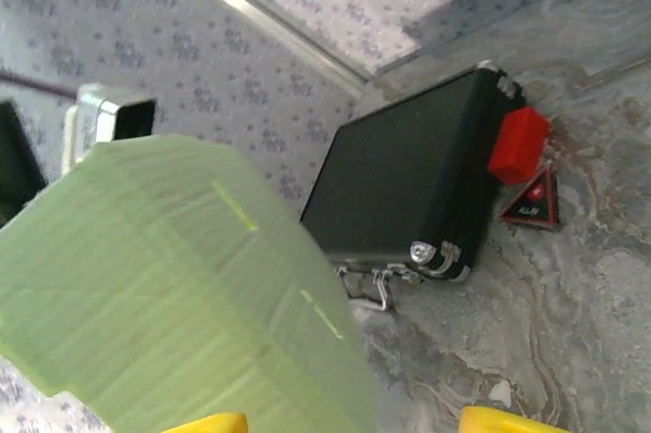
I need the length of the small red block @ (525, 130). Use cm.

6.8 cm.

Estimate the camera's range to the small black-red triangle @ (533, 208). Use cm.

40.7 cm.

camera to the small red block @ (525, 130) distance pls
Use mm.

430 mm.

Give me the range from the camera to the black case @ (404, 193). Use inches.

18.5 in.

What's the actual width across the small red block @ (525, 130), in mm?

40 mm.

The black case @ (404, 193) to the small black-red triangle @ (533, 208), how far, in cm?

11.9 cm.

